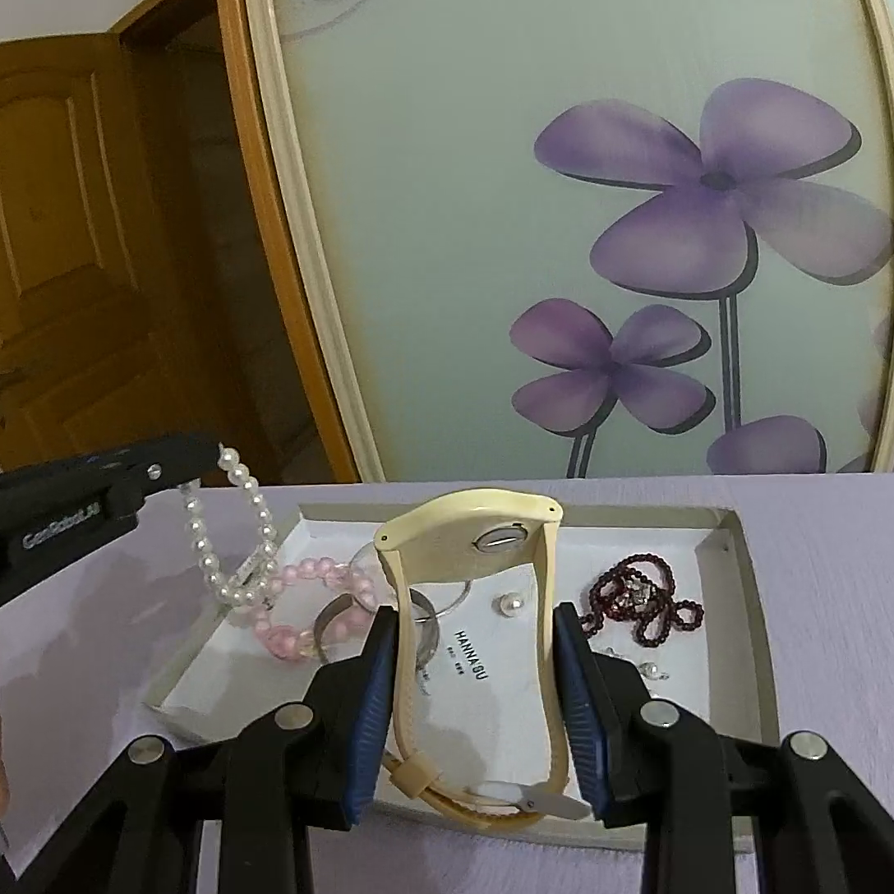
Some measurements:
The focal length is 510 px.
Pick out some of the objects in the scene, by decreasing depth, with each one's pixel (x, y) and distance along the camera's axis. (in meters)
pink bead bracelet: [287, 642]; 0.260 m
dark red bead bracelet: [623, 592]; 0.258 m
silver bangle: [428, 644]; 0.256 m

